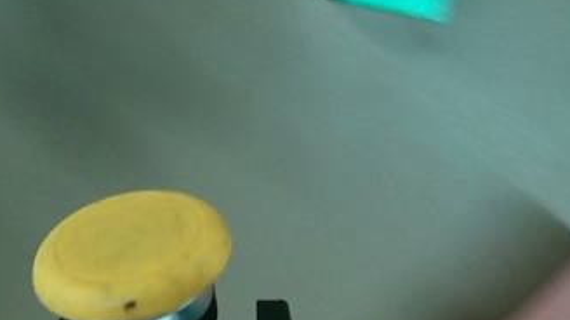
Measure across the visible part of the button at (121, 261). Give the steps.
Real size ~ 4.0 cm
Opposite edges: (34, 283), (230, 234)
Apparent size = sqrt((230 - 34)**2 + (283 - 234)**2) = 202 px
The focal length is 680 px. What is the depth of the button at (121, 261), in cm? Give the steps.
Depth = focal length * real size / apparent size = 680 * 4.0 / 202 = 13.5 cm
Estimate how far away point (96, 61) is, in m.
0.37
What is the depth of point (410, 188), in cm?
36.7
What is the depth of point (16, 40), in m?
0.37
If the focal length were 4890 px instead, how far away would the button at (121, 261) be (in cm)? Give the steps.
Depth = focal length * real size / apparent size = 4890 * 4.0 / 202 = 96.8 cm
